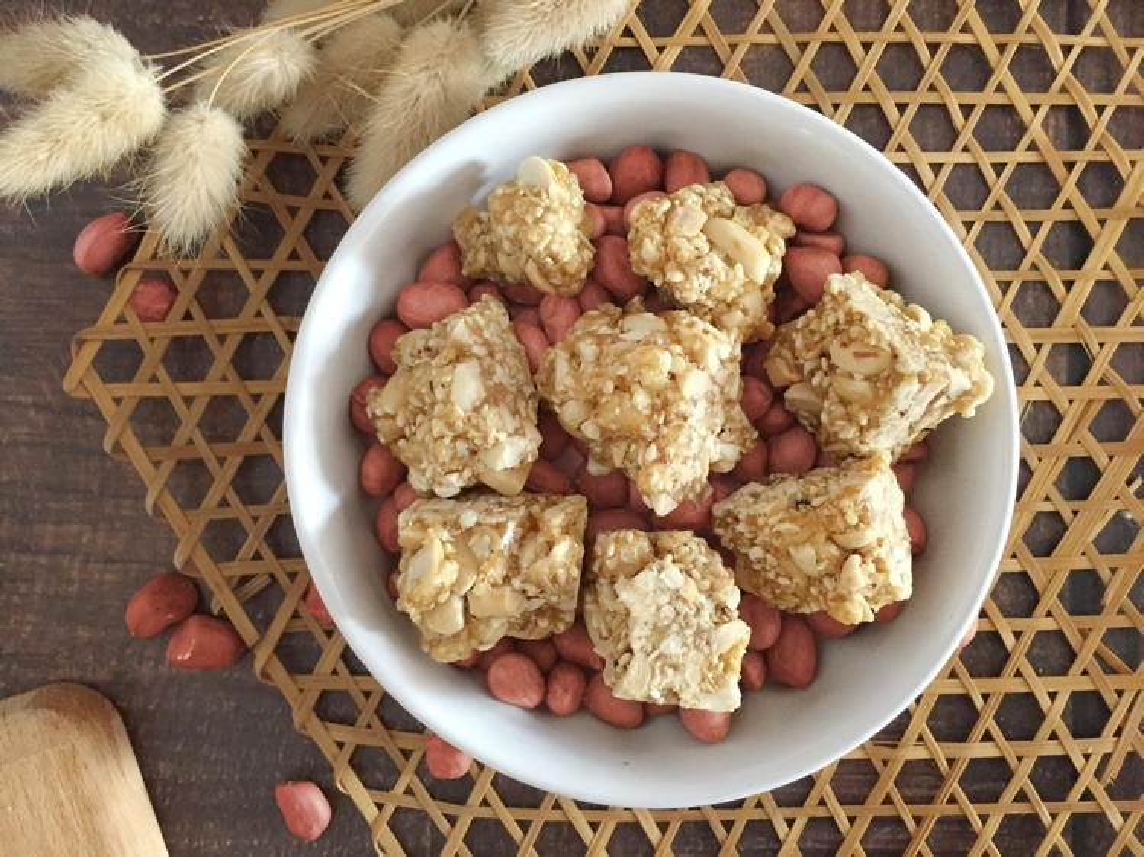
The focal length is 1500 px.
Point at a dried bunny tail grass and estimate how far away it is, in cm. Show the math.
Location: (418, 102)
Edge pixels: (348, 200), (472, 28)
Apparent size = sqrt((472 - 348)**2 + (200 - 28)**2) = 212 px
True size ~ 4.5 cm
Distance = focal length * true size / apparent size = 1500 * 4.5 / 212 = 31.8 cm
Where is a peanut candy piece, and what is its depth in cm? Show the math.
Location: (874, 369)
Edge pixels: (769, 353), (992, 389)
Apparent size = sqrt((992 - 769)**2 + (389 - 353)**2) = 226 px
True size ~ 4.4 cm
Distance = focal length * true size / apparent size = 1500 * 4.4 / 226 = 29.2 cm
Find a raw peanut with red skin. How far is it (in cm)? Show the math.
Location: (203, 644)
Edge pixels: (167, 647), (241, 641)
Apparent size = sqrt((241 - 167)**2 + (647 - 641)**2) = 74 px
True size ~ 1.7 cm
Distance = focal length * true size / apparent size = 1500 * 1.7 / 74 = 34.5 cm
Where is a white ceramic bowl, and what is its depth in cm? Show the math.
Location: (938, 494)
Edge pixels: (505, 104), (798, 775)
Apparent size = sqrt((798 - 505)**2 + (775 - 104)**2) = 732 px
True size ~ 15.0 cm
Distance = focal length * true size / apparent size = 1500 * 15.0 / 732 = 30.7 cm
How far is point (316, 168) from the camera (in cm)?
33.8
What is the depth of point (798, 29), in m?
0.338
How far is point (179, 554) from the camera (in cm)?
33.4
